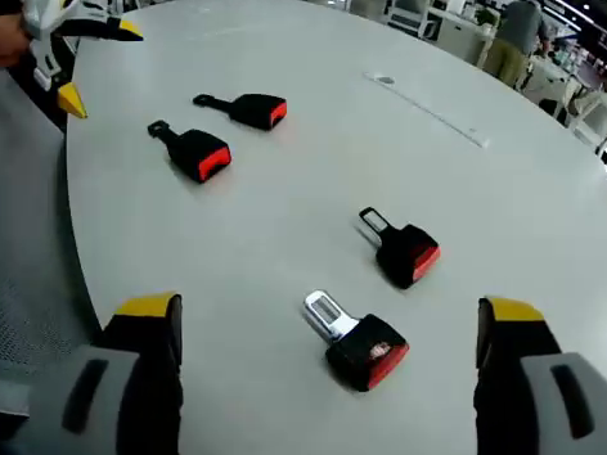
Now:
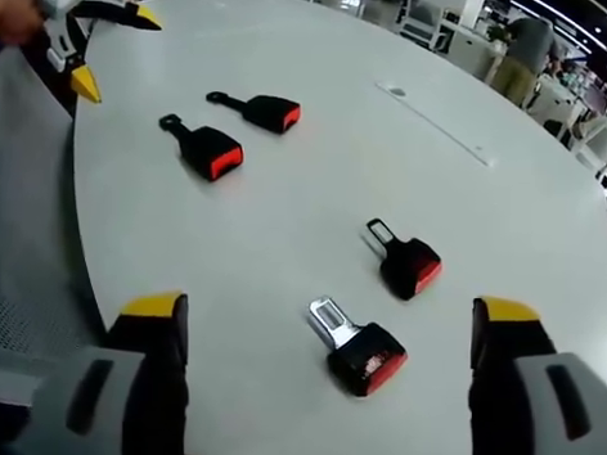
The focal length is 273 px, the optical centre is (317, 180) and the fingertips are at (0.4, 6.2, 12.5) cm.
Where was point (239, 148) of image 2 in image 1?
[227, 148]
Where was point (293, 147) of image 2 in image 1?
[282, 143]
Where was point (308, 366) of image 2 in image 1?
[306, 362]
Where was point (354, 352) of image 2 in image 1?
[352, 346]
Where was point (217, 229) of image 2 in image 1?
[209, 229]
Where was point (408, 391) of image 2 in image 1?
[410, 384]
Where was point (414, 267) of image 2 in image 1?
[411, 255]
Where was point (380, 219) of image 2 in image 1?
[372, 208]
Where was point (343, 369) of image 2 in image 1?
[342, 364]
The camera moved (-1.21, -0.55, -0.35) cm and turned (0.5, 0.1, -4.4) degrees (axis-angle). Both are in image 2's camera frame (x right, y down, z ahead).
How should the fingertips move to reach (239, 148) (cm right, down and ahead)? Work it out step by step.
In image 1: (227, 148)
Lens distortion: too large to triangulate
Depth ≈ 29.4 cm
Right of the camera ≈ -8.6 cm
Down from the camera ≈ -3.6 cm
From the fingertips = (right, down, depth) - fingertips = (-8.6, -3.6, 29.4) - (0.4, 6.2, 12.5) = (-9.0, -9.8, 16.9) cm
Between the fingers? no
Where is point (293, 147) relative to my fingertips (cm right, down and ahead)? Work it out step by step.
In image 1: (282, 143)
Lens distortion: small
With the camera's turn undone = (282, 143) rotated by (-0.5, -0.1, 4.4) degrees = (284, 143)
Disparity in x = 284 - 293 = -9 px, too small to triangulate
Depth ≈ 35.7 cm
Right of the camera = (x - centre x) · depth / focal length = (293 - 317) · 35.7 / 273 = -3.1 cm
Down from the camera = (y - centre y) · depth / focal length = (147 - 180) · 35.7 / 273 = -4.3 cm
From the fingertips = (right, down, depth) - fingertips = (-3.1, -4.3, 35.7) - (0.4, 6.2, 12.5) = (-3.5, -10.5, 23.2) cm
Between the fingers? no
